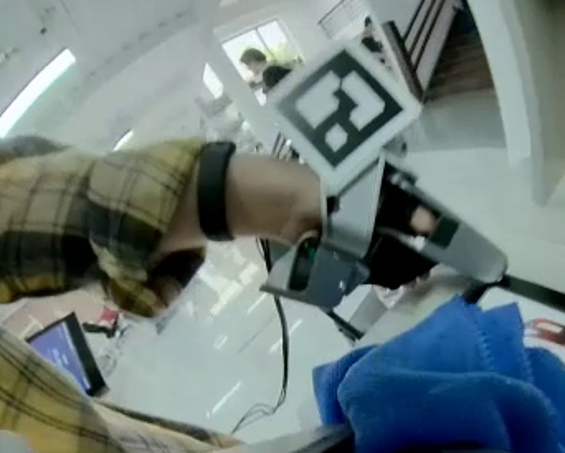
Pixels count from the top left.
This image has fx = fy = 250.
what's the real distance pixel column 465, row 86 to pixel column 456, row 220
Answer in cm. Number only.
371.3
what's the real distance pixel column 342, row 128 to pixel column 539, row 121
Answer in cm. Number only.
19.0
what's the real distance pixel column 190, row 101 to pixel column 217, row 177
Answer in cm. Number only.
408.7
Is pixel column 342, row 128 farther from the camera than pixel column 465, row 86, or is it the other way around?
pixel column 465, row 86
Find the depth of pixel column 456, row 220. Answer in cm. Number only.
13.1
